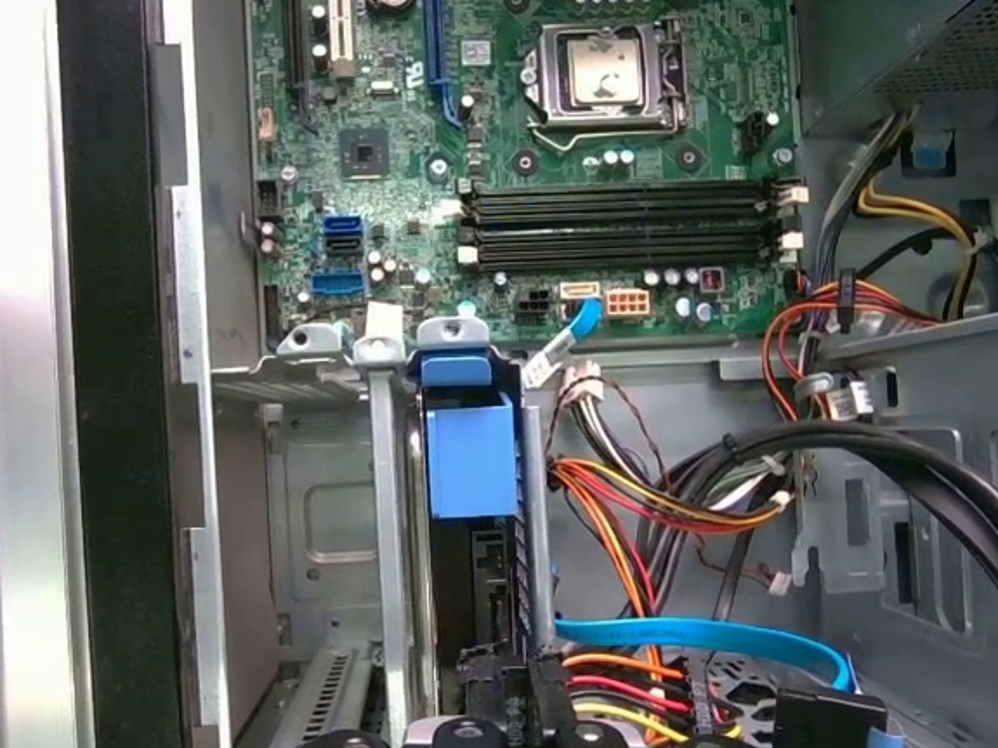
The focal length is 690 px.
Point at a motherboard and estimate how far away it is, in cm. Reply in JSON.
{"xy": [504, 164], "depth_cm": 31.2}
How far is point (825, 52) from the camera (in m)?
0.308
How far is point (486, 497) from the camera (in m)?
0.168
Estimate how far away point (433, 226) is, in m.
0.310
